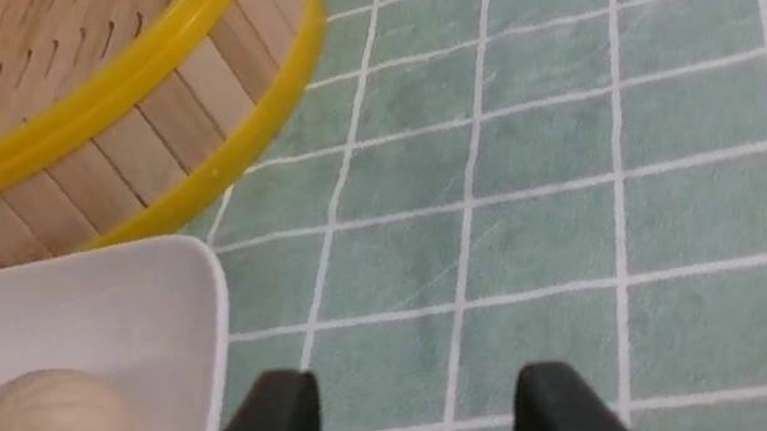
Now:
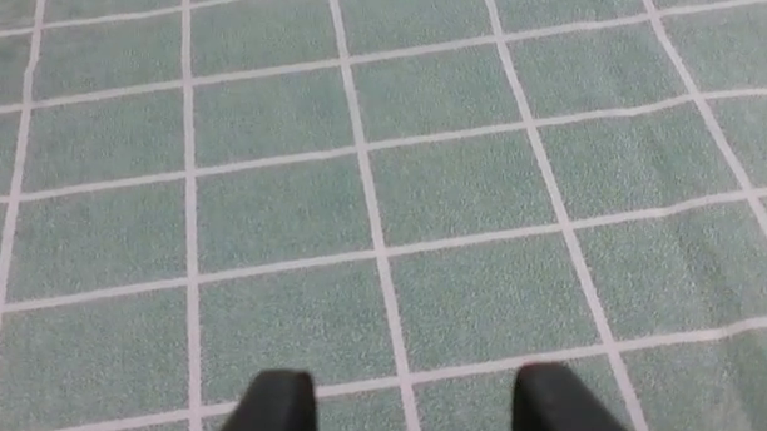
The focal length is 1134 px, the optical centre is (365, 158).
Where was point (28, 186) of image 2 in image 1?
[633, 266]
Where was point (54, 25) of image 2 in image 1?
[632, 82]
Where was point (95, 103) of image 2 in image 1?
[688, 170]
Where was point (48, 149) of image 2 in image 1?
[647, 225]
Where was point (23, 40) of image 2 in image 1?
[603, 101]
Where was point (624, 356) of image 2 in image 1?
out of view
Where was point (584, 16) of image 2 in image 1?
out of view
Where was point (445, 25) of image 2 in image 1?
out of view
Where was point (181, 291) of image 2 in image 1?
out of view
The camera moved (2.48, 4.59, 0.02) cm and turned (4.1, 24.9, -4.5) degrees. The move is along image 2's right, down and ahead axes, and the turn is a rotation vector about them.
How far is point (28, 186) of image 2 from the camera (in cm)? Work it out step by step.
In image 1: (633, 266)
Lens distortion: small
Corrected for the turn = (633, 266) rotated by (-4.1, -24.9, 4.5) degrees = (120, 350)
Shift in y = 350 − 186 = 164 px
Pixels from centre = 350 − 158 = 192 px
Depth = (focal length × move down − pixels from centre × move ahead) / shift = (1134 × 4.59 − 192 × 0.02) / 164 = (5205.06 − 3.84) / 164 = 5201.22 / 164 = 31.7 cm
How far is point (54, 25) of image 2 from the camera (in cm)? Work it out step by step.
In image 1: (632, 82)
Lens distortion: small
Corrected for the turn = (632, 82) rotated by (-4.1, -24.9, 4.5) degrees = (133, 166)
Shift in y = 166 − 25 = 141 px
Pixels from centre = 166 − 158 = 8 px
Depth = (focal length × move down − pixels from centre × move ahead) / shift = (1134 × 4.59 − 8 × 0.02) / 141 = (5205.06 − 0.16) / 141 = 5204.9 / 141 = 36.9 cm
